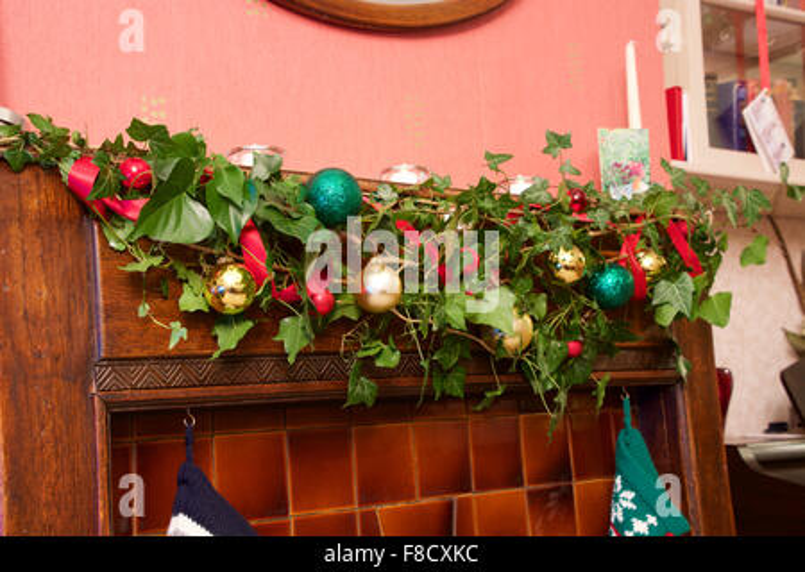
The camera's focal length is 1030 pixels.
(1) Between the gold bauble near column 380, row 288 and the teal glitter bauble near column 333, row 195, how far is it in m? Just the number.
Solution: 0.13
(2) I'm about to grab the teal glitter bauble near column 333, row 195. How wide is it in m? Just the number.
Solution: 0.07
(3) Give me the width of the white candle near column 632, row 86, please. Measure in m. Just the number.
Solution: 0.02
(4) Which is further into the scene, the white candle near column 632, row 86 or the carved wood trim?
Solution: white candle
